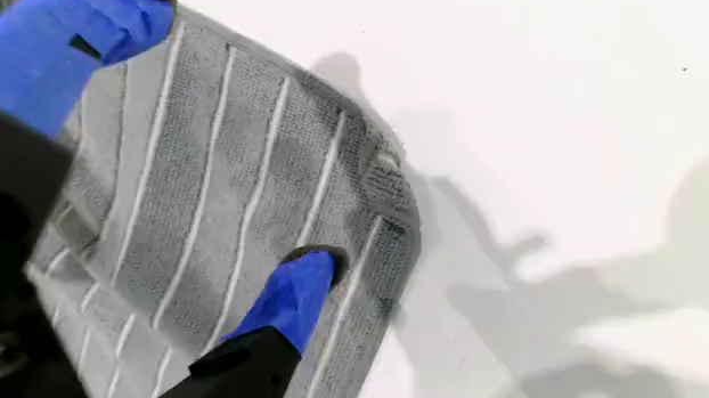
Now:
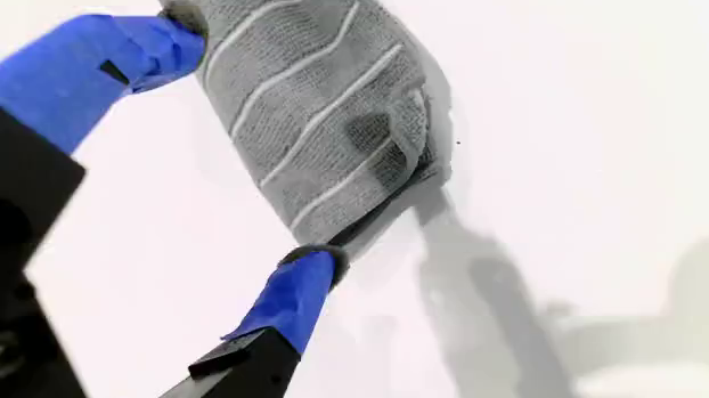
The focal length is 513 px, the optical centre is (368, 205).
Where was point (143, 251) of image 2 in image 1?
out of view
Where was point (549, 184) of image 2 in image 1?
[431, 346]
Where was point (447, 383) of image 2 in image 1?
out of view
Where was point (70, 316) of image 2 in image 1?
out of view
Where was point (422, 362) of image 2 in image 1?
out of view
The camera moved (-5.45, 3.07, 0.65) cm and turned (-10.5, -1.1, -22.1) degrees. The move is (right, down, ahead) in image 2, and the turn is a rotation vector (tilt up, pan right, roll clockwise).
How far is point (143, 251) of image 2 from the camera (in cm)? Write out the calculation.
Same point in image 1: out of view, so can't triangulate
Estimated depth ≈ 32.9 cm
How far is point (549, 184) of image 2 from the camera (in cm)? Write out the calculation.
Same point in image 1: (431, 346)
Lens distortion: small
With the camera's turn undone = (431, 346) rotated by (10.5, 1.1, 22.1) degrees = (400, 266)
Disparity in x = 400 - 549 = -149 px
Pixels from centre = 400 - 368 = 32 px
Depth = (focal length × move right - pixels from centre × move ahead) / disparity = (513 × (-5.45) - 32 × 0.65) / (-149) = (-2795.85 - 20.8) / (-149) = -2816.65 / (-149) = 18.9 cm
